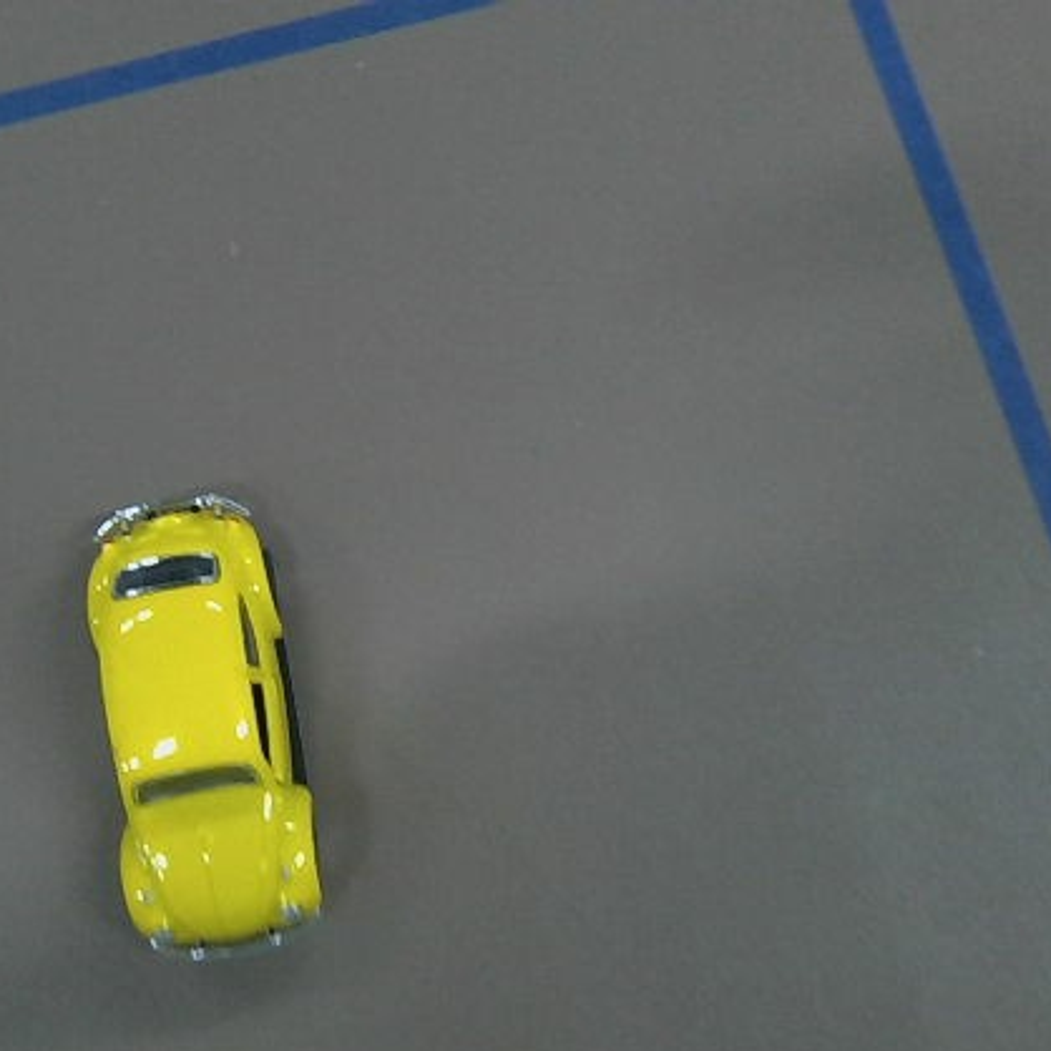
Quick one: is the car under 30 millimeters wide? No.
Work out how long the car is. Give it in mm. 118 millimeters.
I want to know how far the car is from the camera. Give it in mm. 282 millimeters.
